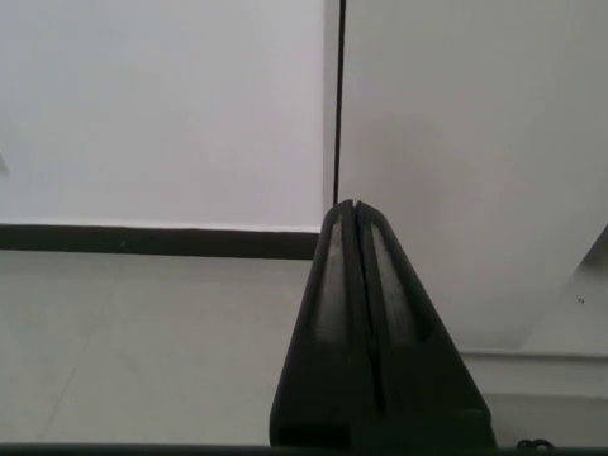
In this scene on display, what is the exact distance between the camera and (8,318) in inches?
26.12

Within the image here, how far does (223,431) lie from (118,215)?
1.244 ft

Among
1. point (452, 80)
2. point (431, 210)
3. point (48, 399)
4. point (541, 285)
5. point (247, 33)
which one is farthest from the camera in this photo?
point (48, 399)

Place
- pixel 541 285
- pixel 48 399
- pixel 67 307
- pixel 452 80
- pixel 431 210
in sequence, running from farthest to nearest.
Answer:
pixel 67 307 > pixel 48 399 > pixel 541 285 > pixel 431 210 > pixel 452 80

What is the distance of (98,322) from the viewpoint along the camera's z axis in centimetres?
65.4

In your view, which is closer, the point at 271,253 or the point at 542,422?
the point at 542,422

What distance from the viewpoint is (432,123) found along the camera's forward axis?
0.257 meters

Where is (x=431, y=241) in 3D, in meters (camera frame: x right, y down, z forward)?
(0.104, 0.011, 0.335)

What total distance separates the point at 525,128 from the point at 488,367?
0.427m

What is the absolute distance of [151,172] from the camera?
2.052ft

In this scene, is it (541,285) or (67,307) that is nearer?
(541,285)

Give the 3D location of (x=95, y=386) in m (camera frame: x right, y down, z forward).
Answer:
(-0.291, 0.222, 0.583)

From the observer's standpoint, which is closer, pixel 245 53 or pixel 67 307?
pixel 245 53

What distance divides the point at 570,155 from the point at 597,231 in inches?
3.67

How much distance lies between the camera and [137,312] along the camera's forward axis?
664mm

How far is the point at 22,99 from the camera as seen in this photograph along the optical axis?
0.554 metres

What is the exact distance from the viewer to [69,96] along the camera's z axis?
1.793 feet

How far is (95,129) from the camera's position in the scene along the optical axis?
0.579 m

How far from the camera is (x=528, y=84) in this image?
0.238 meters

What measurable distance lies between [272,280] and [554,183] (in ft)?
1.593

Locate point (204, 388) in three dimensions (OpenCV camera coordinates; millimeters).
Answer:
(-138, 224, 578)

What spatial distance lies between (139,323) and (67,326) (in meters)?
0.111

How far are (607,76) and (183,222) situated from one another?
1.960 feet
